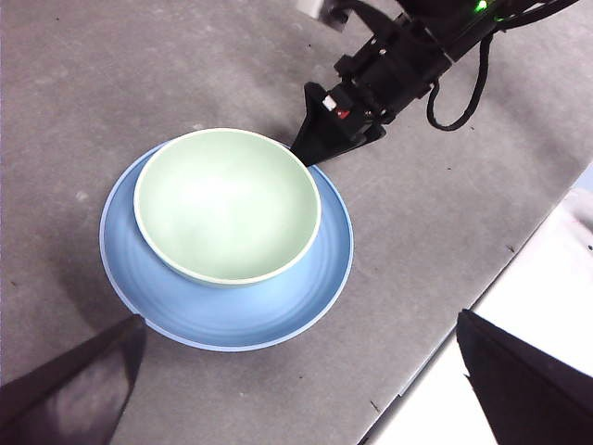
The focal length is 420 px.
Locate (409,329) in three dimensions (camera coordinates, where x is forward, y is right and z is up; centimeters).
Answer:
(35.9, 9.0, -9.1)

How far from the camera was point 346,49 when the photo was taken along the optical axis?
526 mm

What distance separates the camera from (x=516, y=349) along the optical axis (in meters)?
0.10

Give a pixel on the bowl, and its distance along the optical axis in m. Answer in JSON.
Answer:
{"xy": [228, 204], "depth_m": 0.374}

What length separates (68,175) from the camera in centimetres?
35.7

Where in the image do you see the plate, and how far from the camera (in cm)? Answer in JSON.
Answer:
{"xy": [232, 320], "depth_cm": 32.3}

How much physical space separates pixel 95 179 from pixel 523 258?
0.41 m

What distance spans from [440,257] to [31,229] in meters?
0.35

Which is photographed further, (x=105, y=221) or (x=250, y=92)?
(x=250, y=92)

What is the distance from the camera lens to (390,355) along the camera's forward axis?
1.128ft

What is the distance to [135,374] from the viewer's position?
116 millimetres

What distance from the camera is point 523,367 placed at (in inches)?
3.50

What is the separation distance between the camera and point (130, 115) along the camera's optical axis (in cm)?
40.3

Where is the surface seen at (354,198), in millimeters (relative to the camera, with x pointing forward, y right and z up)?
(415, 50, 24)

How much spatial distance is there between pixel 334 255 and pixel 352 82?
145 mm

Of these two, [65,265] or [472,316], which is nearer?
[472,316]

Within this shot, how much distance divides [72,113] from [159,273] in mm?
181

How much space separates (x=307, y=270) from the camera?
356 millimetres

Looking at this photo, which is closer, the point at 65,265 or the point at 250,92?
the point at 65,265
